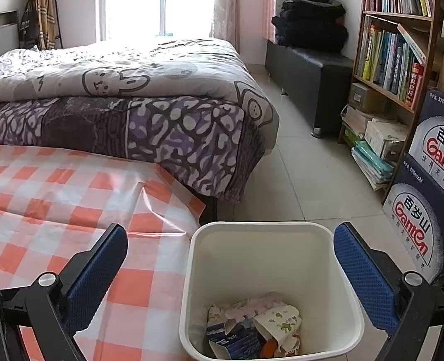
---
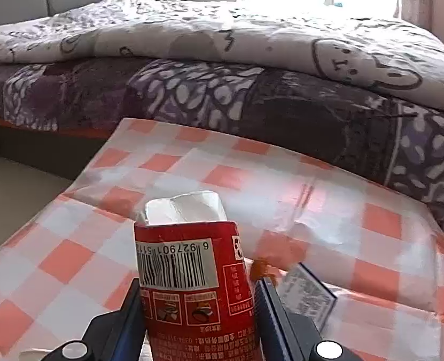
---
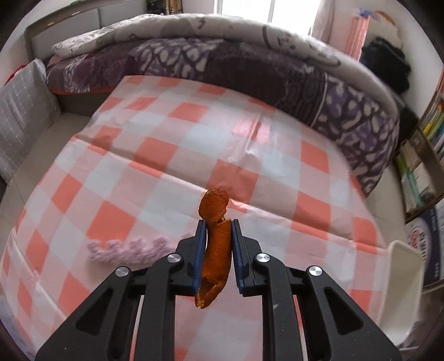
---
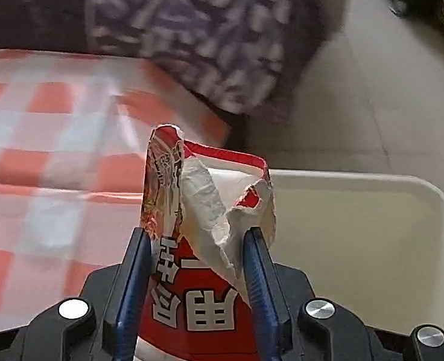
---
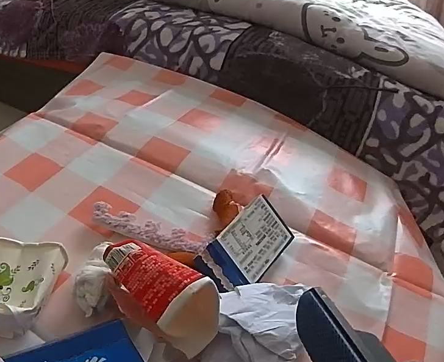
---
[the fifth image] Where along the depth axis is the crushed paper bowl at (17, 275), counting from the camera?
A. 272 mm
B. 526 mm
A
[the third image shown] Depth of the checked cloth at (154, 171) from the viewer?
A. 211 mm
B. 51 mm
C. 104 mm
A
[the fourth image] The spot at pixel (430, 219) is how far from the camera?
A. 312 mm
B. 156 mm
A
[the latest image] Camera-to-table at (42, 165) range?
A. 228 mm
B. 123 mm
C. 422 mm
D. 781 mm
C
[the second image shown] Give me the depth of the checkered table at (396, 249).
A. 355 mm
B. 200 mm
A
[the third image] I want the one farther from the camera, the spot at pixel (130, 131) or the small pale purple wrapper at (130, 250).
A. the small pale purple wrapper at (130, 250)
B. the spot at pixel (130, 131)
B
